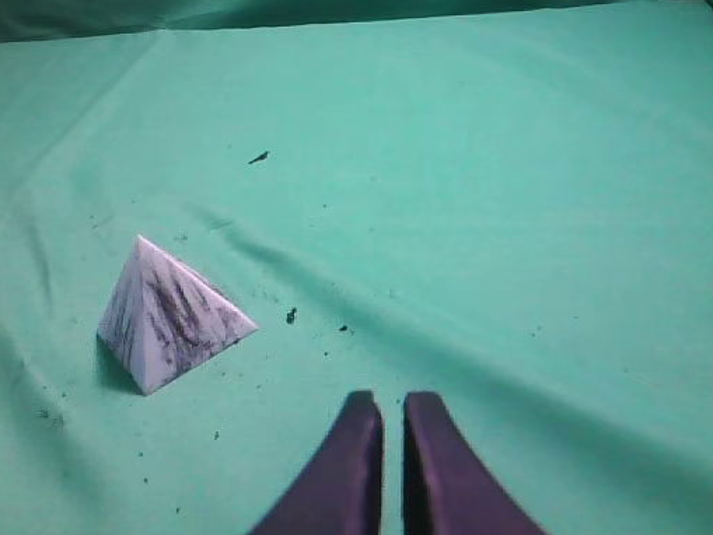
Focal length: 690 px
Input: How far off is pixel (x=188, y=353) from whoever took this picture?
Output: ~12.7 inches
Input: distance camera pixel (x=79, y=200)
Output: ~17.9 inches
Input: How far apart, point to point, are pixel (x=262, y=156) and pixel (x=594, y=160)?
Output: ~8.6 inches
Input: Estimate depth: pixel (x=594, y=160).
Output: ~16.1 inches
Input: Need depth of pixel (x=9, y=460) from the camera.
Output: ~11.7 inches
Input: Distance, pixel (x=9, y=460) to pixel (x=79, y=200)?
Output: ~8.0 inches
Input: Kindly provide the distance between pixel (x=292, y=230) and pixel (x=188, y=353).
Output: ~4.1 inches
